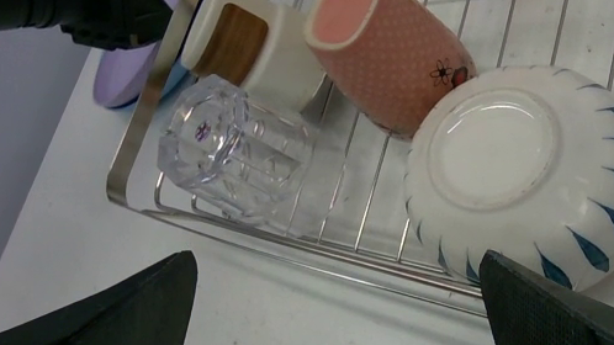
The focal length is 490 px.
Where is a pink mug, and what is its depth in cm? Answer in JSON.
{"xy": [385, 47], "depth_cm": 22.2}
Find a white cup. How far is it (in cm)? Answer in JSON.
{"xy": [279, 57], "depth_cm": 30.2}
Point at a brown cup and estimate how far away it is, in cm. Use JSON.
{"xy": [243, 42], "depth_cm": 29.5}
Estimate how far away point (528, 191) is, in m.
0.184
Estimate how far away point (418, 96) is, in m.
0.245
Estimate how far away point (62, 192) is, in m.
0.611
